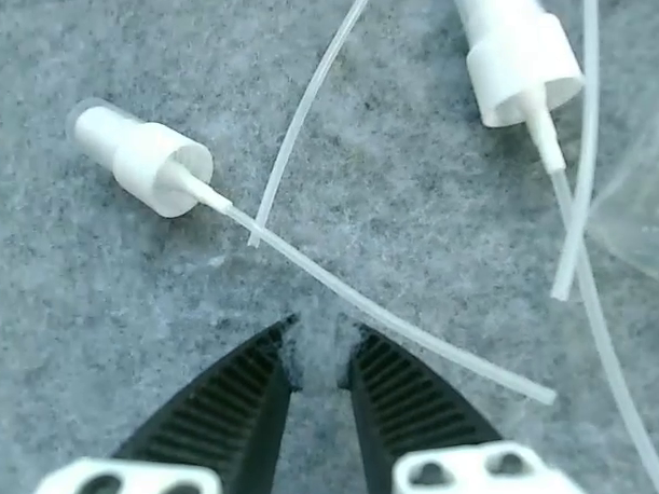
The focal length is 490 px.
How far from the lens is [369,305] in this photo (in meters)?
0.134

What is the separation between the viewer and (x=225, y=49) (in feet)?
0.485

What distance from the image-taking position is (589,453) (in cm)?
11.8

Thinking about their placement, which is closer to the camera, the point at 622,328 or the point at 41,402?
the point at 622,328

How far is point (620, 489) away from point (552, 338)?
38 millimetres

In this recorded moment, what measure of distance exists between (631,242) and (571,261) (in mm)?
14

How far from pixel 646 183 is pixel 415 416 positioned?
80 mm

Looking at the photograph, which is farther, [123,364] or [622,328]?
[123,364]

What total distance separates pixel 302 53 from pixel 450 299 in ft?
0.266

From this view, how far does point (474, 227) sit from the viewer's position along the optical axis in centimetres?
12.7

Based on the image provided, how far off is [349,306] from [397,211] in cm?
2.9

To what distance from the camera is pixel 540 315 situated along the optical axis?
12.2 centimetres

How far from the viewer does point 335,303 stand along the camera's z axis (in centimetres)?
13.6

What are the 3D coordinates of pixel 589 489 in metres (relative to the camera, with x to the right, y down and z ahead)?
(0.063, 0.058, 0.117)

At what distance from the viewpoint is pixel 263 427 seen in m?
0.097

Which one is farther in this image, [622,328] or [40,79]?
[40,79]

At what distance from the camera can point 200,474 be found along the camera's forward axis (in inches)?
2.93

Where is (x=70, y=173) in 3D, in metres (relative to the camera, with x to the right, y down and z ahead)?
(-0.085, -0.024, 0.162)

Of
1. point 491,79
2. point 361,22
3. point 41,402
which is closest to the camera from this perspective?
point 491,79

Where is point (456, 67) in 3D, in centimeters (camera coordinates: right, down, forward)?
(3.4, -4.8, 13.0)

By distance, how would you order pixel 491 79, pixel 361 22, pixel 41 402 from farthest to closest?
pixel 41 402 → pixel 361 22 → pixel 491 79

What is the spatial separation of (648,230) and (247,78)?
11.4 cm

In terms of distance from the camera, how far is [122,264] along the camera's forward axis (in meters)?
0.155
